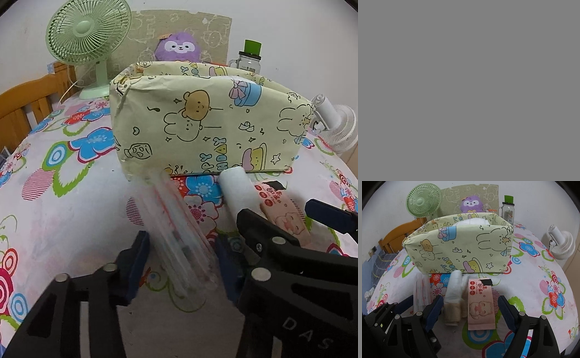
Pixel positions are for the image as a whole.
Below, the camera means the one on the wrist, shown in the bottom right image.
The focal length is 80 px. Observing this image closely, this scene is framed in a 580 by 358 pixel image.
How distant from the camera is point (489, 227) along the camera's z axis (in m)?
0.096

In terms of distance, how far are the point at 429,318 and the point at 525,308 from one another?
0.142 meters

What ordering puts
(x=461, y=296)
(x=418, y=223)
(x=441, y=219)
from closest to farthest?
(x=461, y=296) → (x=441, y=219) → (x=418, y=223)

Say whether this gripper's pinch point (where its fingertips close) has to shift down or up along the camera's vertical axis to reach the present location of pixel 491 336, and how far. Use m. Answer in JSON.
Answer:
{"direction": "down", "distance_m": 0.054}

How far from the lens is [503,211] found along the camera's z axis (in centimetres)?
34.1

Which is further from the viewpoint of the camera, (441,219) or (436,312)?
(441,219)

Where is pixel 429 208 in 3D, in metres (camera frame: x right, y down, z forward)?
(-0.209, -0.334, 0.292)

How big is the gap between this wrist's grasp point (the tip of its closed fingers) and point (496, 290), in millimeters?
49

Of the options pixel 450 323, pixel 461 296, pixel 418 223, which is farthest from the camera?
pixel 418 223

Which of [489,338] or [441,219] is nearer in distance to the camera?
[489,338]

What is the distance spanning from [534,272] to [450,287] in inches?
7.40

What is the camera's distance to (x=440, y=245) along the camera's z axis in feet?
0.387

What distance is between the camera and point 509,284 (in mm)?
147

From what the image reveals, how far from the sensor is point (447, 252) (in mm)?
130

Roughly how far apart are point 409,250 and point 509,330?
0.216 meters

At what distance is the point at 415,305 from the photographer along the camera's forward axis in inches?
4.79

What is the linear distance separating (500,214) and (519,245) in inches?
11.80

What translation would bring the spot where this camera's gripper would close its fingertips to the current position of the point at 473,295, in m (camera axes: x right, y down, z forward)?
(0.004, -0.003, 0.003)

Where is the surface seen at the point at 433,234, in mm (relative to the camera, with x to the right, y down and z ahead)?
(-53, -58, 103)

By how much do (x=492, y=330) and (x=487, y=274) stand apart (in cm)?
10.6

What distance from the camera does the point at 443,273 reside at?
175 mm

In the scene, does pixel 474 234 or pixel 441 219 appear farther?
pixel 441 219

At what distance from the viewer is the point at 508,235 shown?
10.1cm

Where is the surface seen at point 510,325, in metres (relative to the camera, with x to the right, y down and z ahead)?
(0.041, 0.054, 0.068)

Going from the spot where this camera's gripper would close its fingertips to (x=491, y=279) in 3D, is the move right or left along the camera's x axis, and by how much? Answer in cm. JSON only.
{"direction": "right", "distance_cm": 3.8}

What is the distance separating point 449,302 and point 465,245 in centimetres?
8.9
